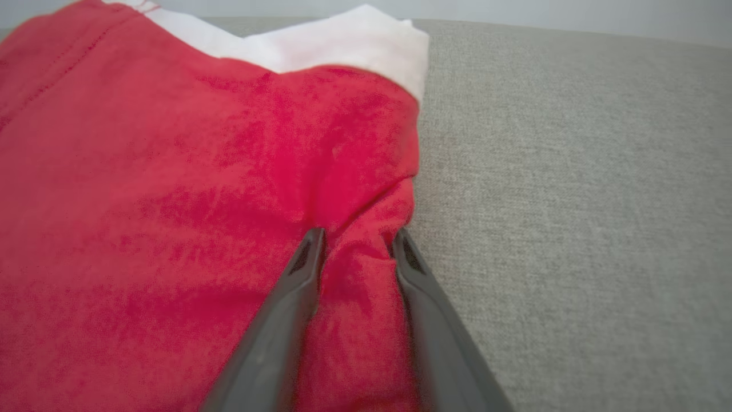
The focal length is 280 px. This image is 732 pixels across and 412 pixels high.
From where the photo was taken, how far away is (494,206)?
4.34 inches

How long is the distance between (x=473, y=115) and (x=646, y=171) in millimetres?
79

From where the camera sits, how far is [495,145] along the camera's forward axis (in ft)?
0.417

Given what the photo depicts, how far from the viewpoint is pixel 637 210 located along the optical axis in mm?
107

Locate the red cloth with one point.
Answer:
(172,201)

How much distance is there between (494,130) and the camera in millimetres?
133

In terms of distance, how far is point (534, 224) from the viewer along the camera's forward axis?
0.346 ft

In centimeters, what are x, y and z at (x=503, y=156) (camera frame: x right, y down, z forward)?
(6.1, -3.1, 12.3)

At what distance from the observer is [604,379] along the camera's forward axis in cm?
7.9

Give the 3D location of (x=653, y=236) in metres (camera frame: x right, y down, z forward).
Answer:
(0.110, 0.004, 0.101)

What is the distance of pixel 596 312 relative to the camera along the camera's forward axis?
0.089 m

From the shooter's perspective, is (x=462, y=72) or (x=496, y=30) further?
(x=496, y=30)

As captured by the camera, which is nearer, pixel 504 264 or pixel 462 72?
pixel 504 264

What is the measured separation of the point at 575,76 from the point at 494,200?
0.369 feet

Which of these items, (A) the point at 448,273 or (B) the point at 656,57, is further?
(B) the point at 656,57

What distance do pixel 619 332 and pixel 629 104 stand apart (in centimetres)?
12.8

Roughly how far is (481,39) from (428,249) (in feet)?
0.555

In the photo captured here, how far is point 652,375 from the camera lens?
79 millimetres
